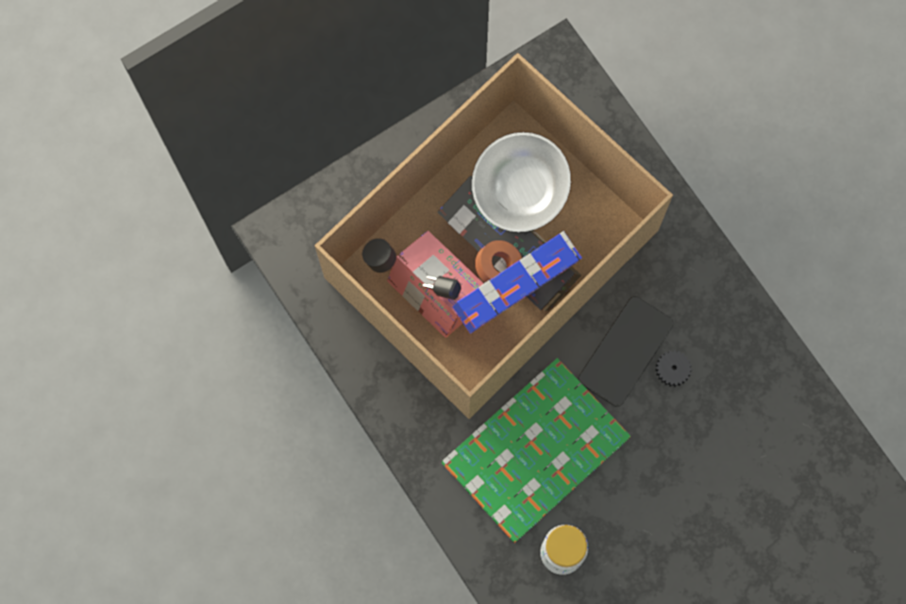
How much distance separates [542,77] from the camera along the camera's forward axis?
7.581 ft

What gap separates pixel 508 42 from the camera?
3.490 metres

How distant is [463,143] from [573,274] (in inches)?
10.95

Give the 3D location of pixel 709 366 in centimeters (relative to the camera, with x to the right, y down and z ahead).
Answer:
(37.3, 9.4, 238.2)

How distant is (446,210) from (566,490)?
1.428 feet

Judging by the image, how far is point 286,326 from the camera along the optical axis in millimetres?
3340

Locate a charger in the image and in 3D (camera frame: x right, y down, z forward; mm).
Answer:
(445, 287), at (-10, -20, 2276)

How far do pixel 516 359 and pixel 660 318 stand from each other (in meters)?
0.248

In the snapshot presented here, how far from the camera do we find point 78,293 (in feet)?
11.014

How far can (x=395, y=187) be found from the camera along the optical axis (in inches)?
91.80

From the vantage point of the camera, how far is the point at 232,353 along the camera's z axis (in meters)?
3.326

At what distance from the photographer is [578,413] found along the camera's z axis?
7.708 ft

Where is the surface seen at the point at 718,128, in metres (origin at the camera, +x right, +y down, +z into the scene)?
(0.558, -0.364, 3.442)

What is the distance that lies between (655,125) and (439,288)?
1294mm

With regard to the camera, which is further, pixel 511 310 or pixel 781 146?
pixel 781 146

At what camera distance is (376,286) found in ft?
7.906

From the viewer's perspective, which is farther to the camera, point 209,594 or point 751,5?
point 751,5
